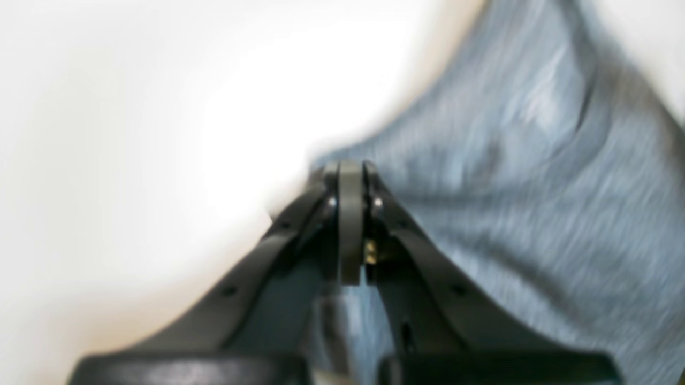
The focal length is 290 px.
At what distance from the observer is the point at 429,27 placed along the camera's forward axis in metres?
0.15

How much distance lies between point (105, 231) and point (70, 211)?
17 mm

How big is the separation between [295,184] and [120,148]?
0.08 metres

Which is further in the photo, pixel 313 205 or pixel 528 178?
pixel 528 178

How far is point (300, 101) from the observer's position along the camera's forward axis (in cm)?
13.8

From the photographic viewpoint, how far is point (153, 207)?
13.0 centimetres

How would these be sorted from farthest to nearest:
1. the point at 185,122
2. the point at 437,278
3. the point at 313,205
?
the point at 185,122
the point at 313,205
the point at 437,278

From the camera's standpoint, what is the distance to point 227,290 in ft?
0.21

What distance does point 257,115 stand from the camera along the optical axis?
135mm

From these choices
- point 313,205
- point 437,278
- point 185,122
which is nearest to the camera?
point 437,278

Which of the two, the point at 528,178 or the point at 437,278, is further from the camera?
the point at 528,178

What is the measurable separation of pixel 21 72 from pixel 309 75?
0.411 feet

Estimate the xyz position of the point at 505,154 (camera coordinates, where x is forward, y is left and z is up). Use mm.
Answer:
(149, -81, 21)

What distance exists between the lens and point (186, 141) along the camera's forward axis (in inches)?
5.18

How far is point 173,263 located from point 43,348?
0.07 m

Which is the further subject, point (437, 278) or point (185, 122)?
point (185, 122)

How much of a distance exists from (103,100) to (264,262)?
0.12 metres

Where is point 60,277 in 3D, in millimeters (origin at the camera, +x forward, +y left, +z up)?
(124, 125, -36)

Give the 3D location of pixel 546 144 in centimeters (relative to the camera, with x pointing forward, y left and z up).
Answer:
(15.4, -10.6, 2.7)

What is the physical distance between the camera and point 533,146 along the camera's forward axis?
153mm

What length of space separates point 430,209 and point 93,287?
0.16 meters

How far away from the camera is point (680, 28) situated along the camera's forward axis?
172 mm

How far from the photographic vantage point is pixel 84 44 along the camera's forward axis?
127mm
